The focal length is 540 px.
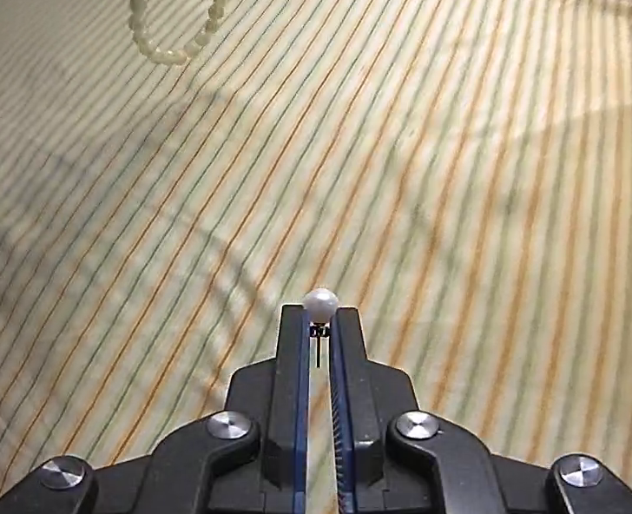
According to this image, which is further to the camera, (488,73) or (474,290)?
(488,73)

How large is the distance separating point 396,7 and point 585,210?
6.37 inches

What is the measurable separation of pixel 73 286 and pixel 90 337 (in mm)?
25

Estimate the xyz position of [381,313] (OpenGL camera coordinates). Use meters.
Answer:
(0.024, -0.021, -0.194)

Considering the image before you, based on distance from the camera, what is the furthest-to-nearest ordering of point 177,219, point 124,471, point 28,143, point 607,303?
point 28,143, point 177,219, point 607,303, point 124,471

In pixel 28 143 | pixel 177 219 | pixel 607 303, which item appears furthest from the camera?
pixel 28 143

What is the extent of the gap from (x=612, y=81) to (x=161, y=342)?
0.831ft

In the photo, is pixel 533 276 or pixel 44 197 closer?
pixel 533 276

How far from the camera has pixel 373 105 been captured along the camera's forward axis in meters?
0.244

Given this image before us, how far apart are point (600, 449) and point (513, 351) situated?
0.164 feet

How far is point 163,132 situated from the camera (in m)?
0.245

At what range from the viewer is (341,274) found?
20.2cm

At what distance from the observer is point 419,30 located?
0.270 metres

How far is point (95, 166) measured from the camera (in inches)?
9.33

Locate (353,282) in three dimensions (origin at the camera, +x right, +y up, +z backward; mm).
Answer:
(14, -10, -201)

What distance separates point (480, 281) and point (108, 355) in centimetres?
14.4

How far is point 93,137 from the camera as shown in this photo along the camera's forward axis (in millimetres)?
246

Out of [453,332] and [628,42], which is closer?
[453,332]

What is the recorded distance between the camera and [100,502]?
0.068 meters

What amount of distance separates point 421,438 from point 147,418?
0.130m

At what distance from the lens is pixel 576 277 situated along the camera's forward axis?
0.634 ft

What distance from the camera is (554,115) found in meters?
0.233

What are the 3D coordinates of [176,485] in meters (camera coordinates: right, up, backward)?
(-0.019, -0.032, -0.068)
